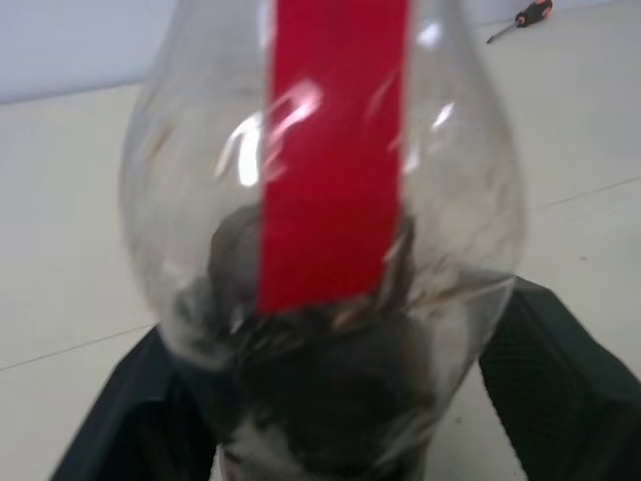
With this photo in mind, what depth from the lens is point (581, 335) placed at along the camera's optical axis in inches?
2.57

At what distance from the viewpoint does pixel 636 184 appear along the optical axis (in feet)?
0.711

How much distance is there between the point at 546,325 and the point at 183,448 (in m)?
0.066

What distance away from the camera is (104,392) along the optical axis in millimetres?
65

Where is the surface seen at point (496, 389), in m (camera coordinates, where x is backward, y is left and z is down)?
(-0.078, -0.035, 0.029)

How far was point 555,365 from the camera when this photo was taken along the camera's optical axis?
64 millimetres

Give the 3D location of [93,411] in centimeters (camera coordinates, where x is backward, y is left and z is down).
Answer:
(-6.3, 3.7, 2.7)

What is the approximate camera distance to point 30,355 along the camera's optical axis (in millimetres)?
156

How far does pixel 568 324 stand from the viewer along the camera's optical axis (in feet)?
0.221

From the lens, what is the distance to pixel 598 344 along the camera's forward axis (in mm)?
64

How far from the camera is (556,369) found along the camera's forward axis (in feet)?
0.209
